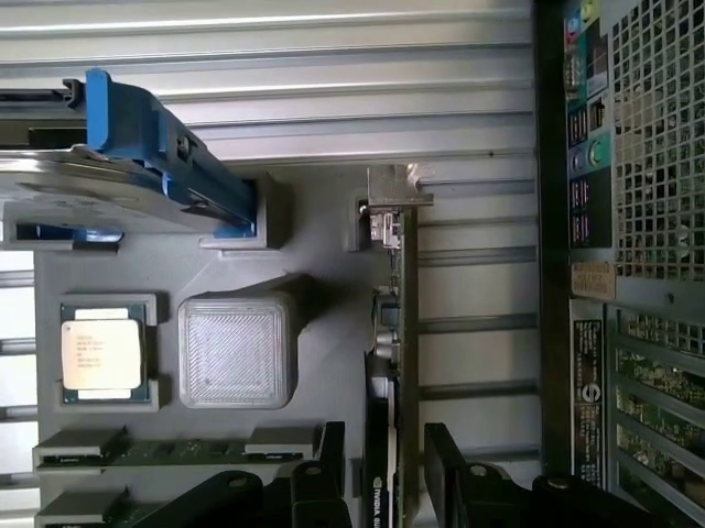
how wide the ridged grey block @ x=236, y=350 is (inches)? approx. 1.1in
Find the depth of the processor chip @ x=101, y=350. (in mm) approx. 227mm
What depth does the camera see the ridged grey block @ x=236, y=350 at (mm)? approx. 105mm
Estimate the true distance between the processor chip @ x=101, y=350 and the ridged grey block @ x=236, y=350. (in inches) approx. 6.4in
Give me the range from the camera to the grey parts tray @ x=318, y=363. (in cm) approx. 24.6cm
